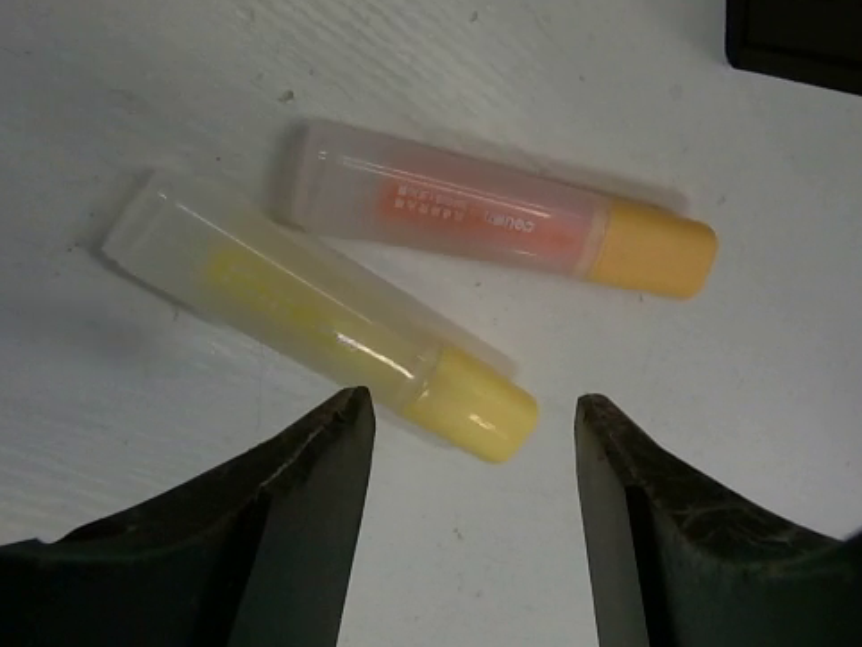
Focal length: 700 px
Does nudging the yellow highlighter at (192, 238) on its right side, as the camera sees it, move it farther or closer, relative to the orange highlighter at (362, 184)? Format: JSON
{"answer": "farther"}
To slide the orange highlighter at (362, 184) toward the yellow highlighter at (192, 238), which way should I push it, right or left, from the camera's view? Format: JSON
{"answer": "left"}
